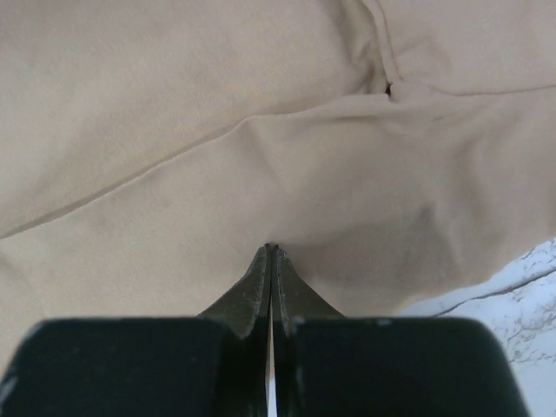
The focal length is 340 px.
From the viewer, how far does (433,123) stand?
5.47 inches

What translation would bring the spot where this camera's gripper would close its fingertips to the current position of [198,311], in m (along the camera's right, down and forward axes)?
(-0.033, 0.025, 0.003)

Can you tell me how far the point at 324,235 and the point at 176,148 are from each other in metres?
0.07

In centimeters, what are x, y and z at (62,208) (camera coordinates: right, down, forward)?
(-9.1, 0.0, 14.4)

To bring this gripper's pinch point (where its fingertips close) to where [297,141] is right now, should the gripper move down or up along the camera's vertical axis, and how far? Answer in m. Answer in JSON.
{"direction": "up", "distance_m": 0.049}

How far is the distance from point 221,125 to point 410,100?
76 mm

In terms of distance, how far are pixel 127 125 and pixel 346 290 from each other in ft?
0.38

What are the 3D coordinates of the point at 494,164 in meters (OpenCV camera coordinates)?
(0.090, -0.018, 0.139)

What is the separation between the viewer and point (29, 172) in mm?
139

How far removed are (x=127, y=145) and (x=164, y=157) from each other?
1.5 cm

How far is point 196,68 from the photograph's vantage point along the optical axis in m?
0.13

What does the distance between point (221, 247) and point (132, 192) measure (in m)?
0.04

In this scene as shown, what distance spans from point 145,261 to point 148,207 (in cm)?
2.3

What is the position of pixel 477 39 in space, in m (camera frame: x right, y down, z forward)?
(0.079, -0.067, 0.132)

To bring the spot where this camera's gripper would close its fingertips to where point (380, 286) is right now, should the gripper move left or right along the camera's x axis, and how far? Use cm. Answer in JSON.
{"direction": "right", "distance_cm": 4.8}

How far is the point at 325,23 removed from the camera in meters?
0.13

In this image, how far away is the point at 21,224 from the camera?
14.4 centimetres

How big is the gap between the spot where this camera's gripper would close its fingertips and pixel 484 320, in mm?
105

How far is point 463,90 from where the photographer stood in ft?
0.44

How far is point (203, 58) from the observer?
5.25 inches

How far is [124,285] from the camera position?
0.15 metres

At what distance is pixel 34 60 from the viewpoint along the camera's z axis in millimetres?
132
